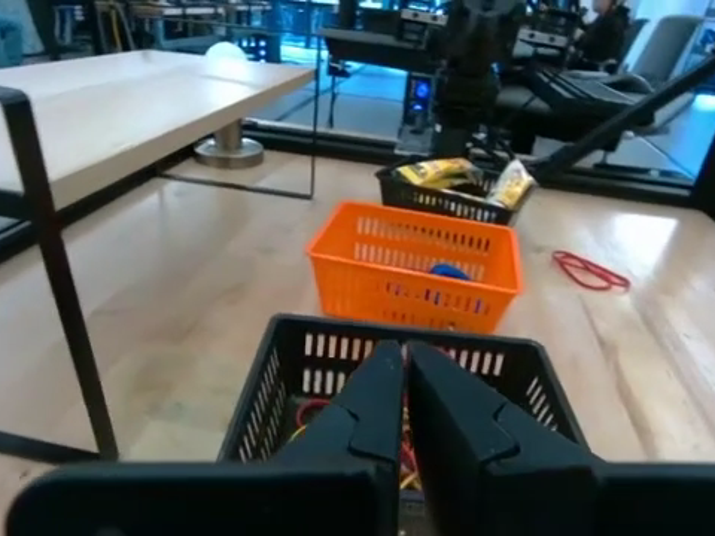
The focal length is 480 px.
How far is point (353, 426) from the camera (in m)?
0.066
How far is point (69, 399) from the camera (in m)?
0.289
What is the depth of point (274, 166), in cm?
70.9
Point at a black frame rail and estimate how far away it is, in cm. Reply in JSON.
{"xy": [23, 206], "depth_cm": 17.6}
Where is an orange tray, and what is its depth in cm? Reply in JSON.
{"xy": [377, 247], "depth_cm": 45.0}
